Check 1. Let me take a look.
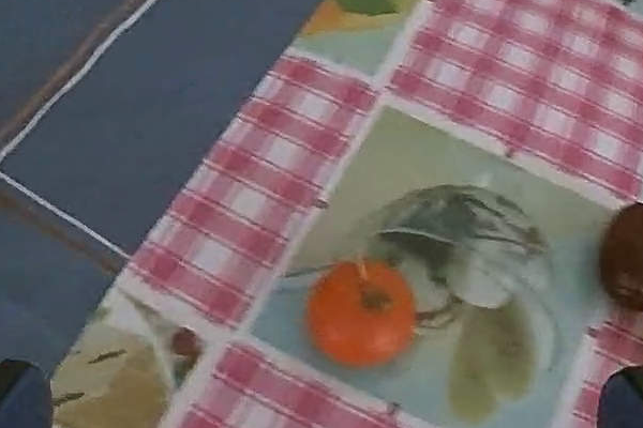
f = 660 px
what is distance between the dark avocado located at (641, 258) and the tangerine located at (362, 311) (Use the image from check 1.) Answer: 0.11m.
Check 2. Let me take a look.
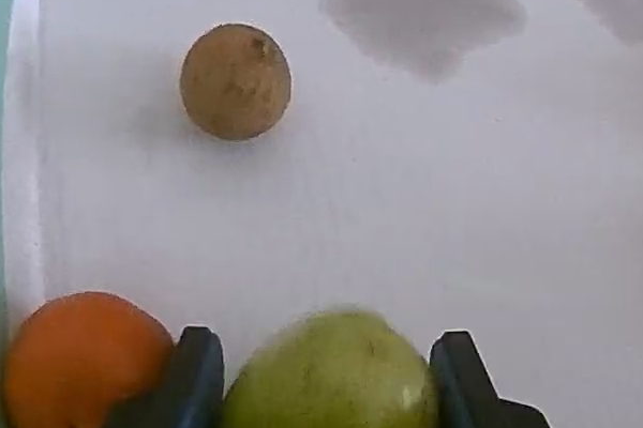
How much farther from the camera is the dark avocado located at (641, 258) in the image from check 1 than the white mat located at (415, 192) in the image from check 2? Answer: 0.06m.
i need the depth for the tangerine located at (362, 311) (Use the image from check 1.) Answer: 0.20m.
